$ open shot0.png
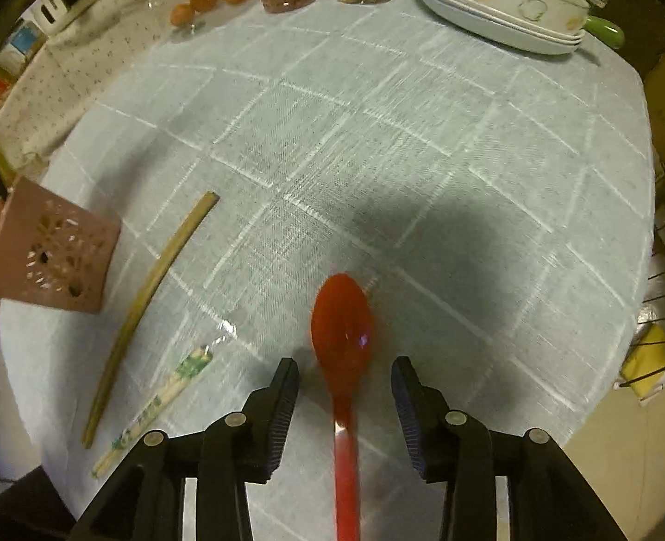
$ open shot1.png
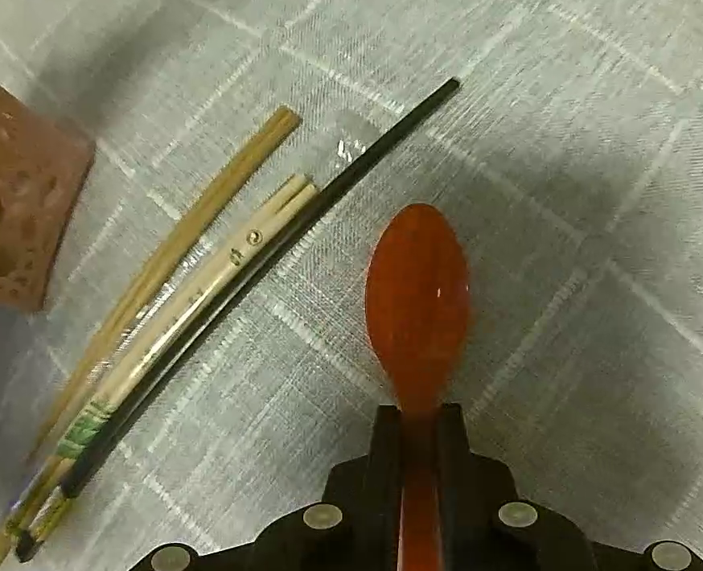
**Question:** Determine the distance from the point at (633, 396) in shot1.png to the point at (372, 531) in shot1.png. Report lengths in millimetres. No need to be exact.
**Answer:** 90 millimetres

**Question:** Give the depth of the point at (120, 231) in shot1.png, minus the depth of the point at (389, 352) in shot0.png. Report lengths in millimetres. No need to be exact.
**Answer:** 46 millimetres

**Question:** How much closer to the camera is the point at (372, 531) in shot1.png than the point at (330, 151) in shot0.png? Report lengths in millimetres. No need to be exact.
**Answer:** 74 millimetres

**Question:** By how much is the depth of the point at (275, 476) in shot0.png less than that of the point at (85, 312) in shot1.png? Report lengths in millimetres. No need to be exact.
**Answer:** 50 millimetres

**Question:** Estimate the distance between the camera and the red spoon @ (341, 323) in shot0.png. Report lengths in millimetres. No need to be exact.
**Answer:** 120 millimetres

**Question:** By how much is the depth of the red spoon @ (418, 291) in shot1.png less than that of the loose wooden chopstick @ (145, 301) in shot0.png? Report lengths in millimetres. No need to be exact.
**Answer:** 23 millimetres

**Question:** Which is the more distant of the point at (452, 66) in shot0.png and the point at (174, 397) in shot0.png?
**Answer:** the point at (452, 66) in shot0.png

